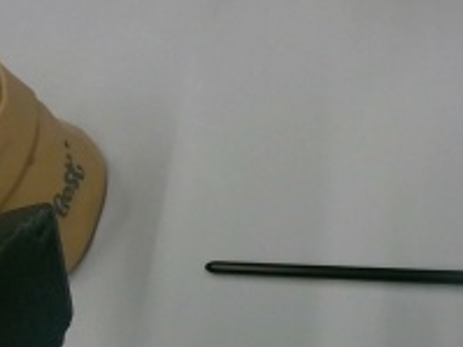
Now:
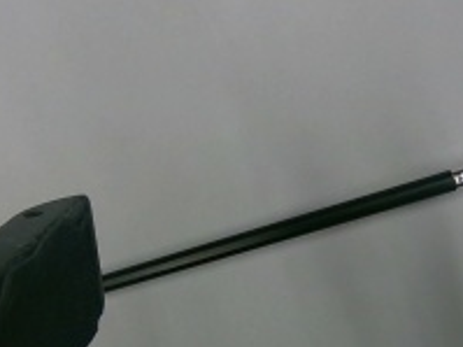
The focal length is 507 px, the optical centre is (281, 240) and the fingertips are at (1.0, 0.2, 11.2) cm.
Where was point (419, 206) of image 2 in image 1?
[445, 288]
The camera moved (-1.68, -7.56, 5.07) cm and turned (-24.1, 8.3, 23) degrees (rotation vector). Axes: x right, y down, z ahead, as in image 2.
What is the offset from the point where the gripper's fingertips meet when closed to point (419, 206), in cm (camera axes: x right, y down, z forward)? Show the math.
Same point in image 1: (445, 288)
Lens distortion: small
Corrected for the turn = (445, 288) rotated by (24.1, -8.3, -23) degrees = (339, 18)
Shift in y = 18 - 206 = -188 px
Pixels from centre = 18 - 240 = -222 px
Depth = (focal length * move down - pixels from centre * move ahead) / shift = (507 * (-7.56) - (-222) * 5.07) / (-188) = (-3832.92 - (-1125.54)) / (-188) = -2707.38 / (-188) = 14.4 cm
Right of the camera = (x - centre x) * depth / focal length = (419 - 281) * 14.4 / 507 = 3.9 cm
Down from the camera = (y - centre y) * depth / focal length = (206 - 240) * 14.4 / 507 = -1.0 cm
From the fingertips = (right, down, depth) - fingertips = (3.9, -1.0, 14.4) - (1.0, 0.2, 11.2) = (2.9, -1.2, 3.2) cm
Between the fingers? no
